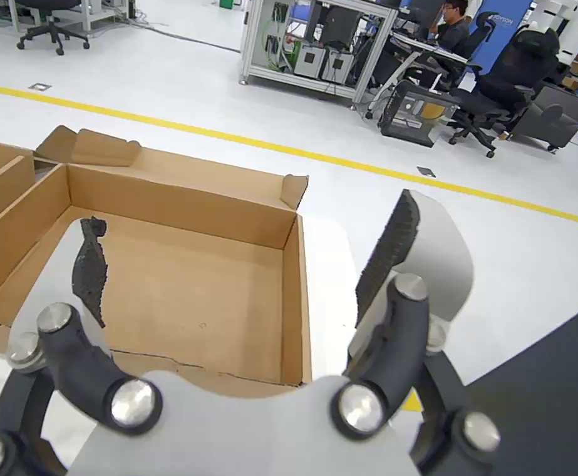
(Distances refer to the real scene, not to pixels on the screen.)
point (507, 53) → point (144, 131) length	3.54 m
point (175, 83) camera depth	2.45 m
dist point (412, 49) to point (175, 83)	2.24 m
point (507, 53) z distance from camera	2.94 m
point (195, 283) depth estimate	0.36 m
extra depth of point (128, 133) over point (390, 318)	1.68 m
